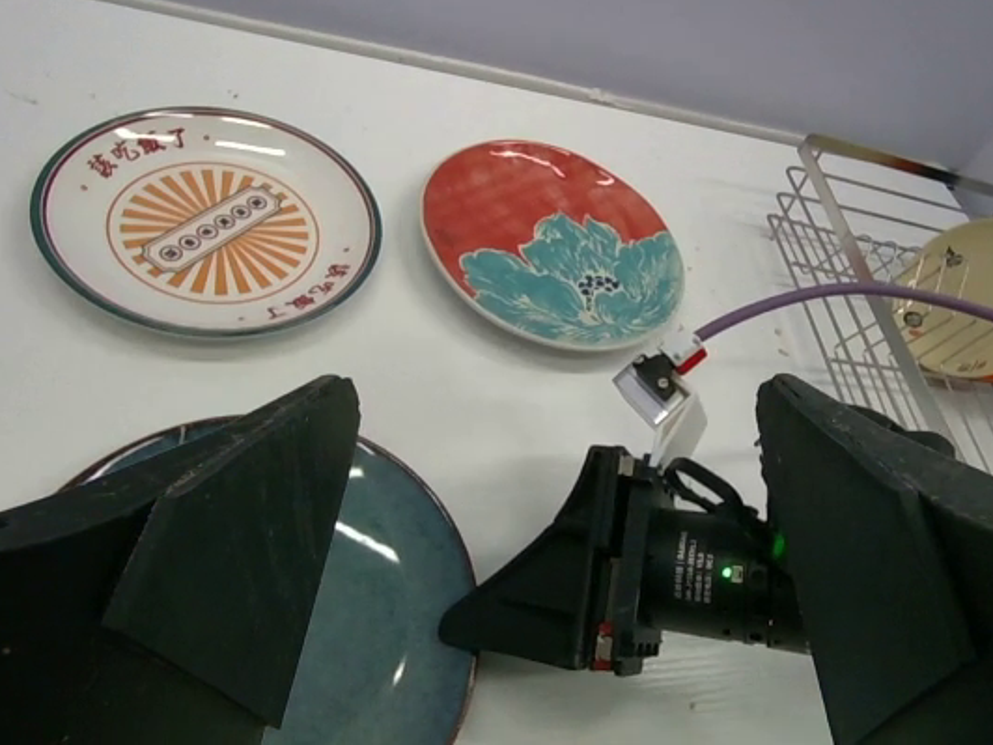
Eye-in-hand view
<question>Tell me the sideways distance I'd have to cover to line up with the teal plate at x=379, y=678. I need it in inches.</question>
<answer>About 3.6 inches to the left, I think.</answer>
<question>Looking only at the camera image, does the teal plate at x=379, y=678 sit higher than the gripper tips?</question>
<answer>No.</answer>
